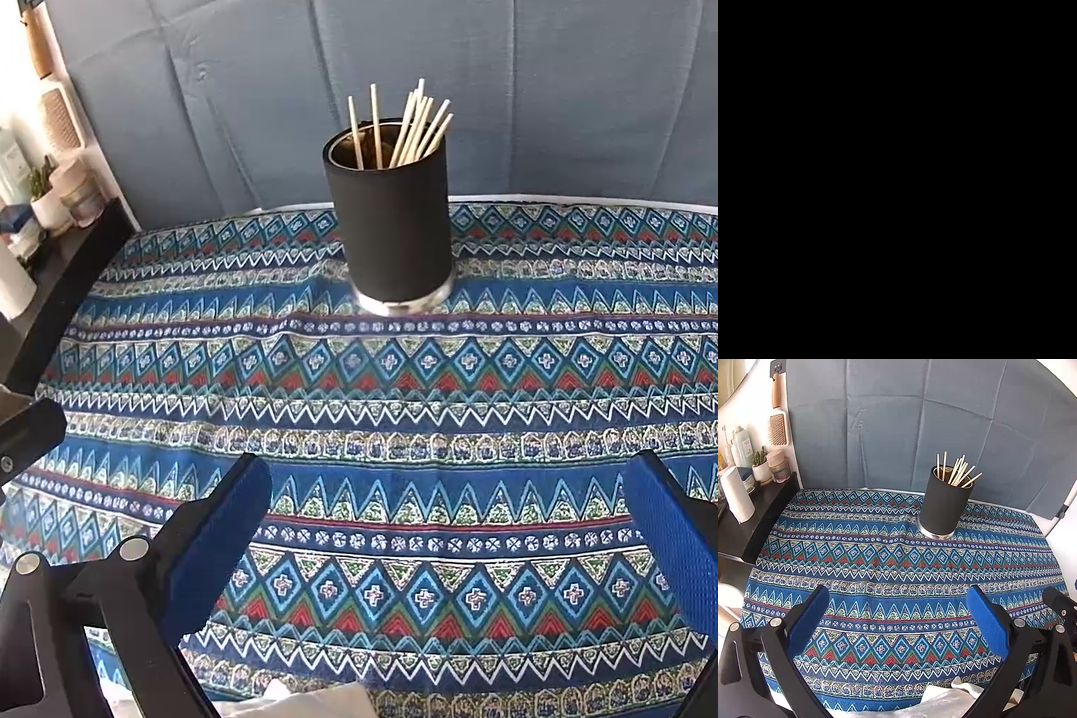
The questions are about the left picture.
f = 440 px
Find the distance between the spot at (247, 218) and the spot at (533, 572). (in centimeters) about 55.6 cm
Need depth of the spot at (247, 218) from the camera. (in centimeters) about 59.4 cm
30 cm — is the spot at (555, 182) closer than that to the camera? no
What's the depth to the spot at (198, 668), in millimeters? about 273 mm
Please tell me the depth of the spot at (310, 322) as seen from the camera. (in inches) about 18.1 in
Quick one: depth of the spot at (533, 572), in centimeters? about 27.7 cm
